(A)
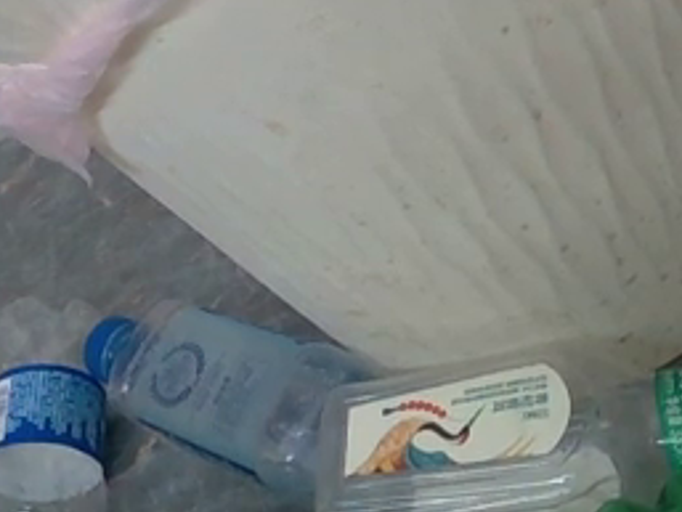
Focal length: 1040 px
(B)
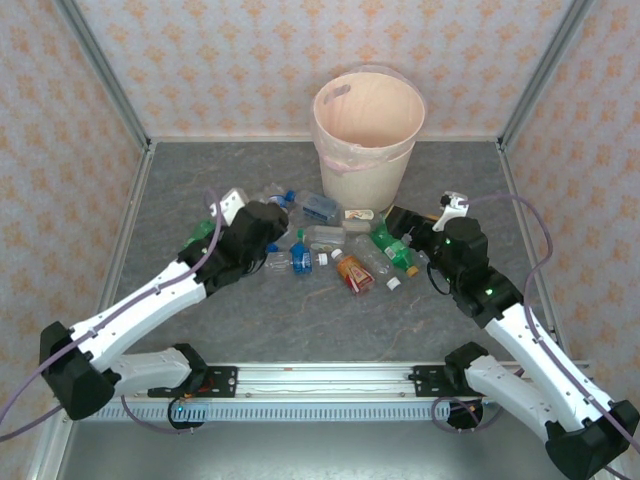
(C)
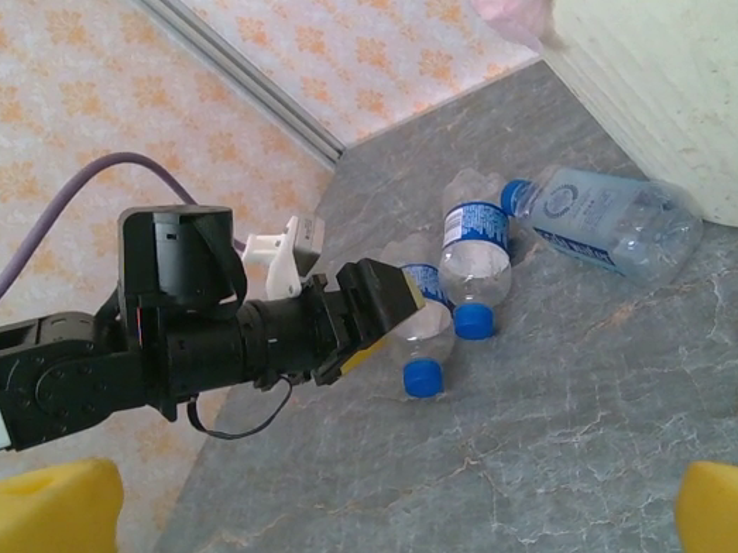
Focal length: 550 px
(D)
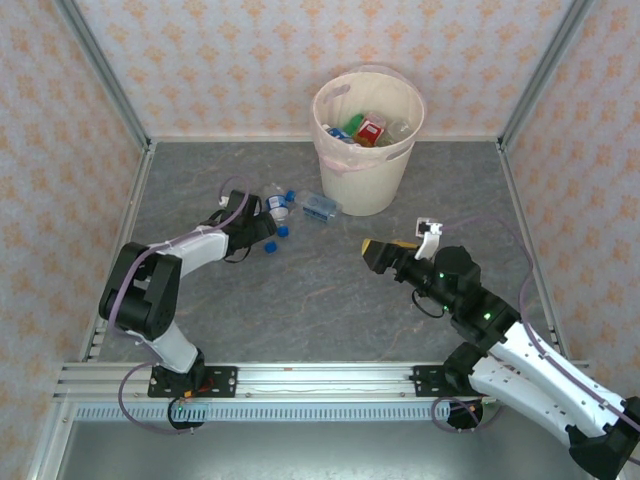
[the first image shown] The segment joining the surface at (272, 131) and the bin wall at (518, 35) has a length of 65 mm.
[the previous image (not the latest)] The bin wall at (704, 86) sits 246 mm from the camera.
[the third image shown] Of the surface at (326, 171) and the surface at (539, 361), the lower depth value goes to the surface at (539, 361).
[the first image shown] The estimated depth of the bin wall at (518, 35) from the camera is 251 mm.
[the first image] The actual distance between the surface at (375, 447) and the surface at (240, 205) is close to 100 mm.
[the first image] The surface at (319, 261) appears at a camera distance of 319 mm.
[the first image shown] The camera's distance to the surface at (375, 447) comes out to 346 mm.
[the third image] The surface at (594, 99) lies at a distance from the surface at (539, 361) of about 188 mm.
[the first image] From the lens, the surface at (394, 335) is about 357 mm away.
